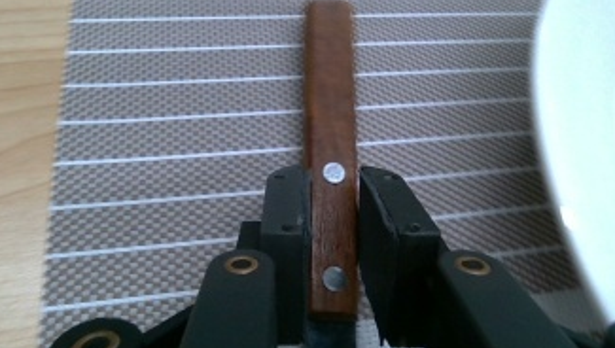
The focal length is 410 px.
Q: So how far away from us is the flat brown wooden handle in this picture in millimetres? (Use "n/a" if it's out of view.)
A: 101 mm
